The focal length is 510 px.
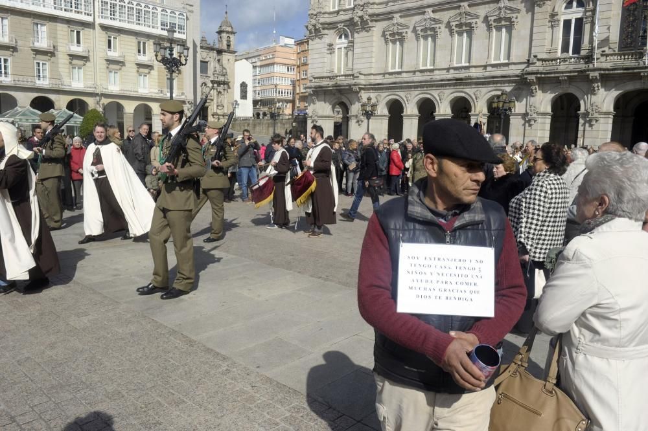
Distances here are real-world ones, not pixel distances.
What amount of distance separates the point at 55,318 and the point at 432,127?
452 cm

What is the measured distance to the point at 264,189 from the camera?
1027cm

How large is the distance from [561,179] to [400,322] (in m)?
3.46

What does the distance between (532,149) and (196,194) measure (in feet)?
30.4

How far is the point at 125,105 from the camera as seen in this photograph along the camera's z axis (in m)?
47.8

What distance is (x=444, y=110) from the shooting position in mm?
32719

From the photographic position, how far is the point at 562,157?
4762mm

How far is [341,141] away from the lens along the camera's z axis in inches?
718

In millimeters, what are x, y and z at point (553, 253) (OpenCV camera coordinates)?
(1463, 241, 3268)

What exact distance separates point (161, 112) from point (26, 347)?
110 inches

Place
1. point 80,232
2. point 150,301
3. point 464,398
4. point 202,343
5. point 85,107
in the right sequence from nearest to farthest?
point 464,398 → point 202,343 → point 150,301 → point 80,232 → point 85,107

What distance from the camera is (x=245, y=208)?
13.5 meters

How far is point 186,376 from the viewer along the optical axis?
3.90 metres

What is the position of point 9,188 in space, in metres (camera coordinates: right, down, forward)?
(-3.42, -0.29, 5.58)

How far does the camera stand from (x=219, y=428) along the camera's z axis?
3.23 m

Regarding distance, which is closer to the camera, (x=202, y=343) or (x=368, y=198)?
(x=202, y=343)

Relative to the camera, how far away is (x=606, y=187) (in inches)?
91.0

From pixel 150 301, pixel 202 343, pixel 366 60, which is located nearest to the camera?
pixel 202 343

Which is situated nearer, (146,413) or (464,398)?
(464,398)

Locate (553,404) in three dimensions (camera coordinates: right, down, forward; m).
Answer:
(0.95, 0.78, 2.13)

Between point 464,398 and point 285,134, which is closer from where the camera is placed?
point 464,398

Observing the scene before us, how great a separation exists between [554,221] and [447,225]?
318 cm

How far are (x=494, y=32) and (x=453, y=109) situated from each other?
6.26 metres
